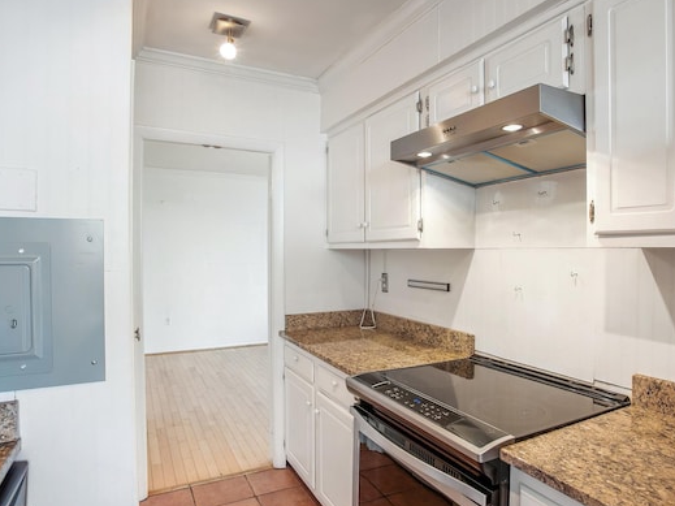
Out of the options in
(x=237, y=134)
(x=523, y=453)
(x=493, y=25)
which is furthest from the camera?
(x=237, y=134)

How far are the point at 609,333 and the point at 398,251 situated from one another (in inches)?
56.6

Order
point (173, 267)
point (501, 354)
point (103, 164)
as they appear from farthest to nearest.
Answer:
point (173, 267), point (501, 354), point (103, 164)

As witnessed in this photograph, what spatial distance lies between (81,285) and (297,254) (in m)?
1.74

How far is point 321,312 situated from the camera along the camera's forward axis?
303 centimetres

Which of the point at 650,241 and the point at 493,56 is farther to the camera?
the point at 493,56

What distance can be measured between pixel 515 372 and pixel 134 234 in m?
2.15

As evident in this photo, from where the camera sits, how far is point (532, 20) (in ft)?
4.79

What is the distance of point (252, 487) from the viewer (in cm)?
264

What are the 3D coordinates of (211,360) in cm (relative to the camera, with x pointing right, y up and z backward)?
(-163, -140, -574)

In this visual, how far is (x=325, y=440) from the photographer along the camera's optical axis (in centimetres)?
221

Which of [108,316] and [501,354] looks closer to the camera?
[108,316]

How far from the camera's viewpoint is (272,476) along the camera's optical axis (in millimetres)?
2760

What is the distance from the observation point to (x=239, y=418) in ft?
12.4

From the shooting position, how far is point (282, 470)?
284 cm

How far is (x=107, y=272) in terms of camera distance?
4.37 feet

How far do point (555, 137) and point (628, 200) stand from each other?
35cm

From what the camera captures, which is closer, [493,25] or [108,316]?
[108,316]

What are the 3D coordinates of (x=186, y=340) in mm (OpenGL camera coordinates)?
(-2095, -1220, -6200)

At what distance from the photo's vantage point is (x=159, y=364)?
5562mm

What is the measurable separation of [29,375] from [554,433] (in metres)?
1.49

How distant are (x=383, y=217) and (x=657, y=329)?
1330 mm

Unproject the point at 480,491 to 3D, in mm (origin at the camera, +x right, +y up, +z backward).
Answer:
(394, -655, -1172)
